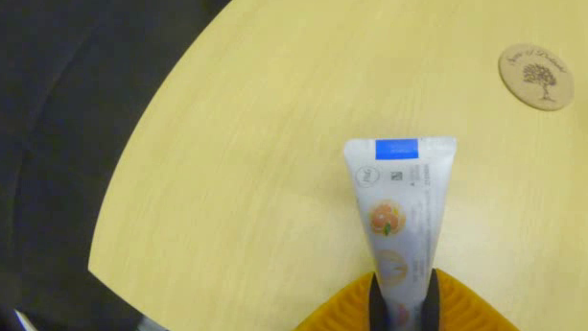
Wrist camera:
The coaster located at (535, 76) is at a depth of 226 millimetres.
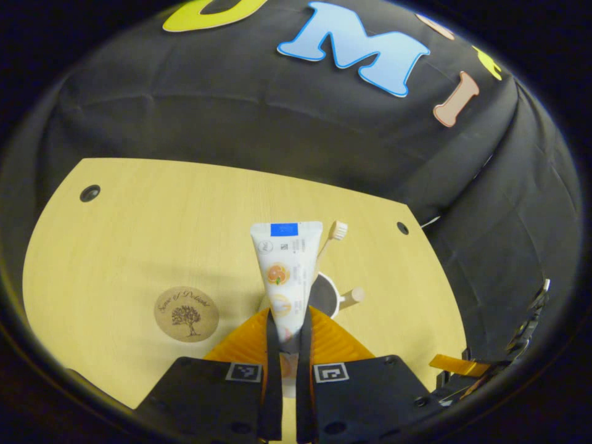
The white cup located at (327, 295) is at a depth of 255 millimetres.
